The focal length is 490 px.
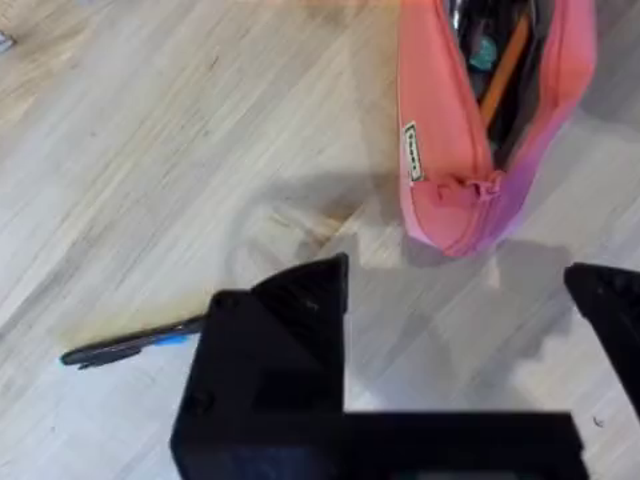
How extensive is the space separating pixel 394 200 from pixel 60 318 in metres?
0.258

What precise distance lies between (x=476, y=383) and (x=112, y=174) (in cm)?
30.0

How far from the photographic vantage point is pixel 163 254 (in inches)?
14.11

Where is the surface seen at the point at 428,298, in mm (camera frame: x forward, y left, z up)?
(336, -76, -41)

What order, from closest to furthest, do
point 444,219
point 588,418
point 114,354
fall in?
point 444,219 < point 588,418 < point 114,354

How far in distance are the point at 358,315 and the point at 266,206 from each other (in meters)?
0.102

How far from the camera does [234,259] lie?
1.156 feet

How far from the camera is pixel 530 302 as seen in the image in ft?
1.075

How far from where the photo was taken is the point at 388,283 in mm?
339

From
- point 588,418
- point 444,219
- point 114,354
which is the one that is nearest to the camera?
point 444,219

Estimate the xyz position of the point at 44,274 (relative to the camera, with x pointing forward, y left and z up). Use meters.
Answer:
(0.369, 0.202, -0.025)

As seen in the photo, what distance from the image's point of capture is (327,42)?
0.344 metres

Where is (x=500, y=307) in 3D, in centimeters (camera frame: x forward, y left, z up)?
(33.0, -12.6, -4.7)

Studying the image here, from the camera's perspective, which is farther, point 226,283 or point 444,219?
point 226,283

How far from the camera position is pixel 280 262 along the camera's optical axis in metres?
0.348

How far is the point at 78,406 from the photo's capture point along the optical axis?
366 mm

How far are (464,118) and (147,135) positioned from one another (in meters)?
0.230

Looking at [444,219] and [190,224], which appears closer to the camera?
[444,219]

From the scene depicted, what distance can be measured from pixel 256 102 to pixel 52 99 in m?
0.151

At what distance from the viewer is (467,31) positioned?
0.299m

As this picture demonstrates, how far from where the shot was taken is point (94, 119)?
1.194 feet

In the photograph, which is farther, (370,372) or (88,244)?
(88,244)

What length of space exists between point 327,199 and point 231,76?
111 mm
